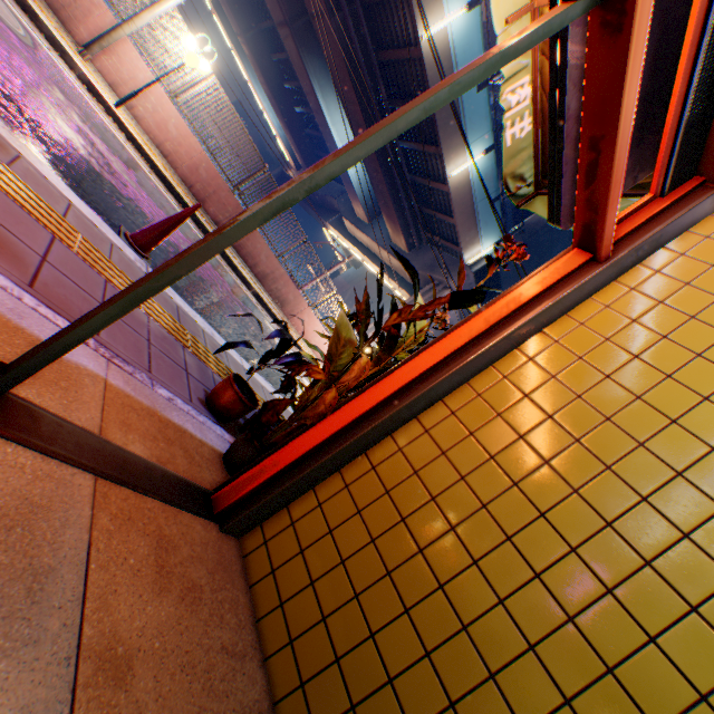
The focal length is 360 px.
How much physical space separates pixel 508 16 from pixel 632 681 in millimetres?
3319

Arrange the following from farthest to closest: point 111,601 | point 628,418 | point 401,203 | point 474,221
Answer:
point 401,203 → point 474,221 → point 628,418 → point 111,601

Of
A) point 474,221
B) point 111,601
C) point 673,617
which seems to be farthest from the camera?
point 474,221

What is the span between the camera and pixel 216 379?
3033 mm

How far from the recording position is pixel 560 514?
1433mm

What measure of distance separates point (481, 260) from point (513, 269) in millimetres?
2298

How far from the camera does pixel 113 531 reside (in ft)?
4.05

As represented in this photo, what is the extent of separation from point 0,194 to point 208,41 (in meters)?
53.7

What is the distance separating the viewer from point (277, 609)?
1.62 metres

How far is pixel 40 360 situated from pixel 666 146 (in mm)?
2772

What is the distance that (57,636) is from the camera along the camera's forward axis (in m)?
0.90

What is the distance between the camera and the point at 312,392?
7.95 ft

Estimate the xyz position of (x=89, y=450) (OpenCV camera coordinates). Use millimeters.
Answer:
(-1008, 351, 1347)

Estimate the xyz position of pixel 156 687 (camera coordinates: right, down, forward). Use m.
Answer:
(-0.59, 0.97, 1.05)

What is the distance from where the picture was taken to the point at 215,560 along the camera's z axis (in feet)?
5.32

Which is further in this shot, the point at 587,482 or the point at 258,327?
the point at 258,327

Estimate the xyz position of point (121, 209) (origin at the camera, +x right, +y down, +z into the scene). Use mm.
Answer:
(-2822, -1768, 4270)

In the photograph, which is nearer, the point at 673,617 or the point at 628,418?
the point at 673,617

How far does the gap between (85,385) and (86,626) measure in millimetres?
948

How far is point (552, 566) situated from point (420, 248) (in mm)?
21666

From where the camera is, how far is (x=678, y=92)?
5.19 feet

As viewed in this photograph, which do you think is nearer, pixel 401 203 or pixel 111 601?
pixel 111 601

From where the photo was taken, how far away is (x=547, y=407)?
1.71 meters
